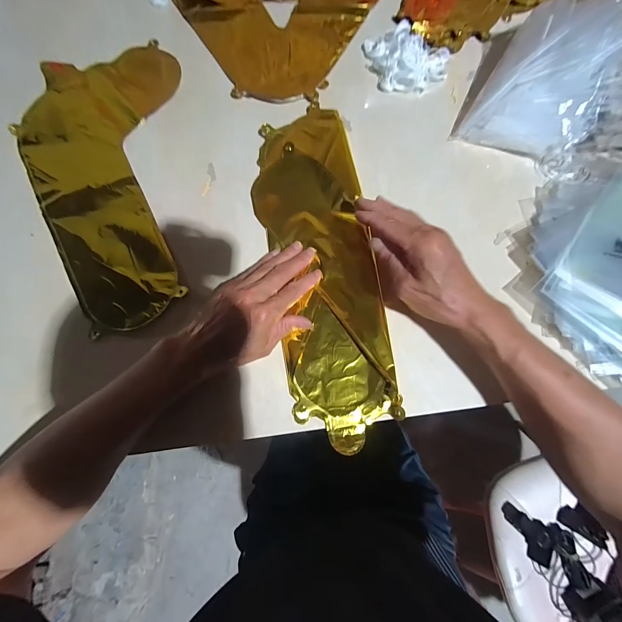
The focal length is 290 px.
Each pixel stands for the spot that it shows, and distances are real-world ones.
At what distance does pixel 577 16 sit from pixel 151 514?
5.201ft

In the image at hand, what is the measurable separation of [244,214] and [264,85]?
0.20 m

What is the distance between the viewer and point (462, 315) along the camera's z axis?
265mm

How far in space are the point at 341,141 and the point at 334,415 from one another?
351 millimetres

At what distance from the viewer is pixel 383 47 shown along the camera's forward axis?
40.8 centimetres

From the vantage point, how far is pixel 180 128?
0.40 meters

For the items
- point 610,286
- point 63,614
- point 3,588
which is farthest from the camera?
point 63,614

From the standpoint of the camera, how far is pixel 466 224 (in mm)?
374

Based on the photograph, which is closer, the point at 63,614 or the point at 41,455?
the point at 41,455

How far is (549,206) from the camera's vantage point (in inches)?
14.41

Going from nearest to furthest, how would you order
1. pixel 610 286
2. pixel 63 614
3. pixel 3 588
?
pixel 3 588 → pixel 610 286 → pixel 63 614

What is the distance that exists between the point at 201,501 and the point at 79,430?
1.00 m

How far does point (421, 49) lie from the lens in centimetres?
40.1

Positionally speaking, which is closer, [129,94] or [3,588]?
[3,588]

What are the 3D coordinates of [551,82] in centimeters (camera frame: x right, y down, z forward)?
(29.5, -28.0, 35.0)

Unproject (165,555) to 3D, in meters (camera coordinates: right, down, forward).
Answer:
(-0.511, 0.861, 1.004)

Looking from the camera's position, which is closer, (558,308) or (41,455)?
(41,455)

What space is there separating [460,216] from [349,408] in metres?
0.28

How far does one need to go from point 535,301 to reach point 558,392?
0.14 m

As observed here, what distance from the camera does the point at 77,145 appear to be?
0.39 m

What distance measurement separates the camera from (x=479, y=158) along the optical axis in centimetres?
38.9

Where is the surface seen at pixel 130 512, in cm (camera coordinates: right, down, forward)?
(-66.2, 73.7, 104.5)

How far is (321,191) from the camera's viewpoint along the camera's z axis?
36.7 centimetres
